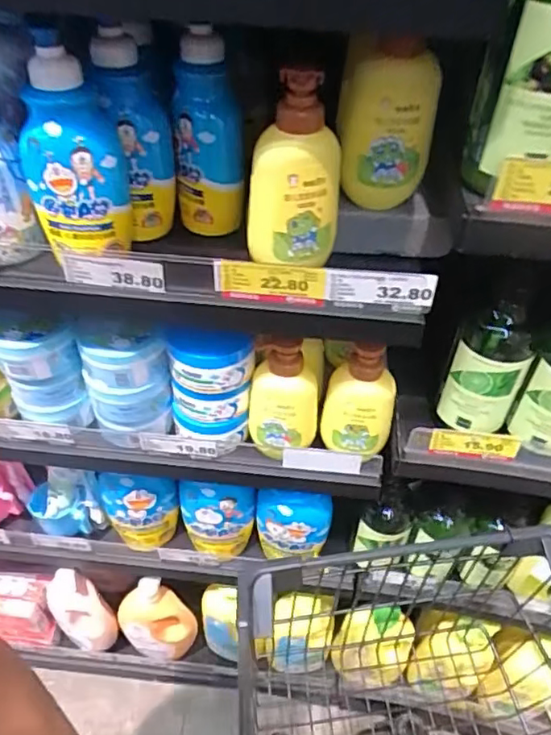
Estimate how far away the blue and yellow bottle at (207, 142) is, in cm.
51.7
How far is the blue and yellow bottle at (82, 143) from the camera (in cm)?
46.2
